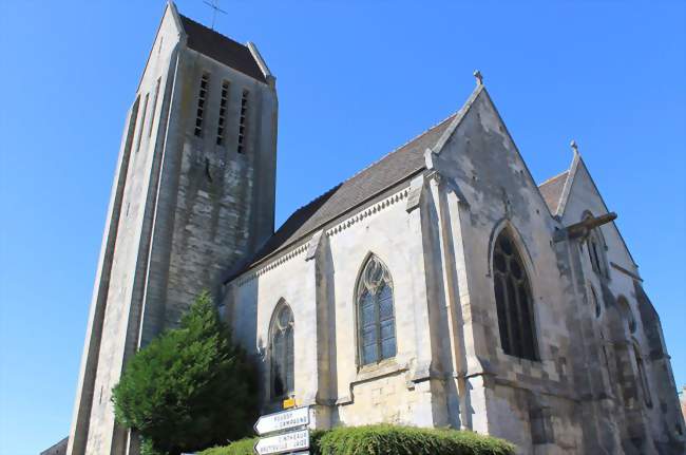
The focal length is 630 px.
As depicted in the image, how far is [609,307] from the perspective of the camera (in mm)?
20656

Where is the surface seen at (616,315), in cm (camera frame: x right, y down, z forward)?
(883, 282, 2038)

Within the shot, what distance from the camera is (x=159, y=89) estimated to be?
87.1ft

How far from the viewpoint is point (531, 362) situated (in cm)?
1619

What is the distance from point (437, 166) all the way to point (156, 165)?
12213 millimetres

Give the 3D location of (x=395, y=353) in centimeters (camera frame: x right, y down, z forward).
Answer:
(130, 312, 1572)

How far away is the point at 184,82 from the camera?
26.4 metres

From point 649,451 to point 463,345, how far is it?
26.2 feet

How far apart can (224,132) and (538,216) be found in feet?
45.4

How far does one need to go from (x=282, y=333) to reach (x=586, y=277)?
969 cm

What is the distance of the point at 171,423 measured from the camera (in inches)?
674

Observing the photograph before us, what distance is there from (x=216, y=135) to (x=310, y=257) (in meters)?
10.2

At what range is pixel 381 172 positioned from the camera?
20469 mm

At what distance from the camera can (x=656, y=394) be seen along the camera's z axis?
853 inches

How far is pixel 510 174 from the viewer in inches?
753

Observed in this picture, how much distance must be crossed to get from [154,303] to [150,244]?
7.39ft

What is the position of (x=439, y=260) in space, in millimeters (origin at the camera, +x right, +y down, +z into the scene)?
(2328, 789, 15234)

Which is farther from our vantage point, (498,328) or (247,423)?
(247,423)

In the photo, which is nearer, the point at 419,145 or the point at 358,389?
the point at 358,389

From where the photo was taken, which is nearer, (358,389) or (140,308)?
(358,389)

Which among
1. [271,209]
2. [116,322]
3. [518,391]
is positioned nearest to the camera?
[518,391]

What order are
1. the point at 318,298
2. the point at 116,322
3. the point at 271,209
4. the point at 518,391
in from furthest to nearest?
the point at 271,209 > the point at 116,322 > the point at 318,298 > the point at 518,391

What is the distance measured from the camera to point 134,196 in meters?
24.8
